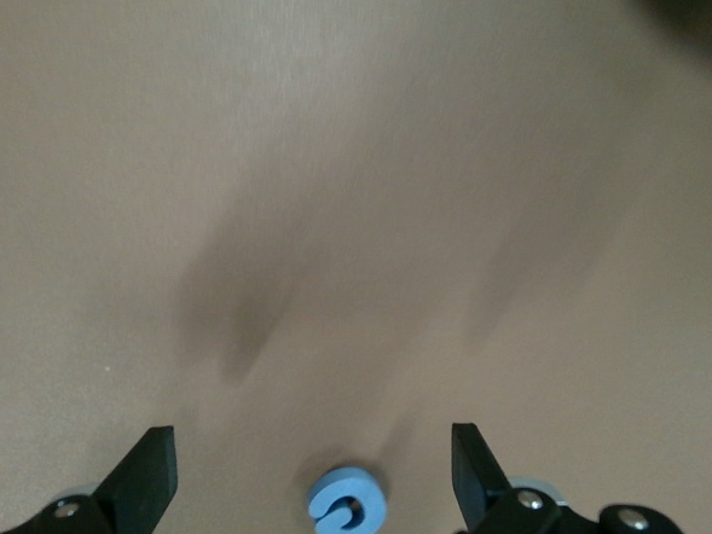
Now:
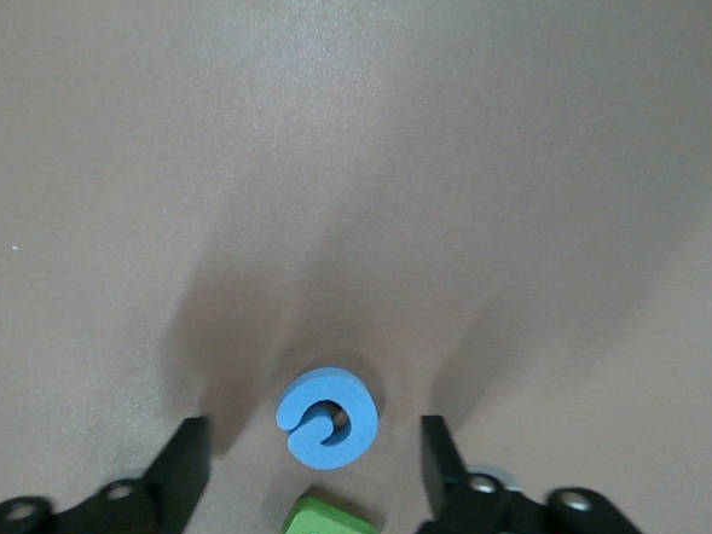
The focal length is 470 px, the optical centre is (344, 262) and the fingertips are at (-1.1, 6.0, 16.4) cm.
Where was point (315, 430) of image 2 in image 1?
[339, 517]
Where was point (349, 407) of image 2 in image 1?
[365, 501]
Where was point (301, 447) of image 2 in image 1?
[326, 531]
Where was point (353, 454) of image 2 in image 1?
out of view
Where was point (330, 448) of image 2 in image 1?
[348, 531]
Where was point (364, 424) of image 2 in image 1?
[375, 512]
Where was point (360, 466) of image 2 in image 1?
out of view
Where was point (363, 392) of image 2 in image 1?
[375, 488]
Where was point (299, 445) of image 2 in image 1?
[324, 529]
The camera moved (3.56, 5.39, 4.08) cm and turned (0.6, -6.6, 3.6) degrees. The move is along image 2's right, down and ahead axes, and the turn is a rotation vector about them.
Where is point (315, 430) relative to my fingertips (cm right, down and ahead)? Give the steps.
Match in image 1: (339, 517)
Lens distortion: small
With the camera's turn undone = (339, 517) rotated by (-0.6, 6.6, -3.6) degrees = (410, 523)
Shift in x = 410 - 315 = 95 px
Pixels from centre = 410 - 344 = 66 px
Depth = (focal length * move right - pixels from centre * move ahead) / shift = (470 * 3.56 - 66 * 4.08) / 95 = (1673.2 - 269.28) / 95 = 1403.92 / 95 = 14.8 cm
Right of the camera = (x - centre x) * depth / focal length = (315 - 344) * 14.8 / 470 = -0.9 cm
Down from the camera = (y - centre y) * depth / focal length = (430 - 262) * 14.8 / 470 = 5.3 cm
Offset = (right, down, depth) - fingertips = (-0.9, 5.3, 14.8) - (-1.1, 6.0, 16.4) = (0.2, -0.7, -1.6) cm
If I closed now, would that point be between the fingertips? yes
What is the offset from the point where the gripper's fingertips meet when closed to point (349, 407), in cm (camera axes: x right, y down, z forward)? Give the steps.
Match in image 1: (365, 501)
Lens distortion: small
With the camera's turn undone = (365, 501) rotated by (-0.6, 6.6, -3.6) degrees = (436, 507)
Shift in y = 507 - 407 = 100 px
Pixels from centre = 507 - 262 = 245 px
Depth = (focal length * move down - pixels from centre * move ahead) / shift = (470 * 5.39 - 245 * 4.08) / 100 = (2533.3 - 999.6) / 100 = 1533.7 / 100 = 15.3 cm
Right of the camera = (x - centre x) * depth / focal length = (349 - 344) * 15.3 / 470 = 0.2 cm
Down from the camera = (y - centre y) * depth / focal length = (407 - 262) * 15.3 / 470 = 4.7 cm
Offset = (right, down, depth) - fingertips = (0.2, 4.7, 15.3) - (-1.1, 6.0, 16.4) = (1.3, -1.3, -1.1) cm
If I closed now, would that point be between the fingertips? maybe
